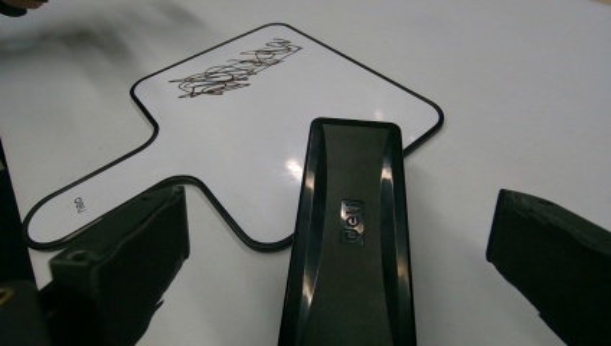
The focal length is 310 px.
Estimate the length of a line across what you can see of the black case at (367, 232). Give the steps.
Actual size ≈ 4.7 cm
Edges: (296, 232), (407, 232)
Size in the image = 407 − 296 = 111 px
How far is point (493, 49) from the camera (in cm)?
26.4
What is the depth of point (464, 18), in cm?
30.1
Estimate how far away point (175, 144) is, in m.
0.21
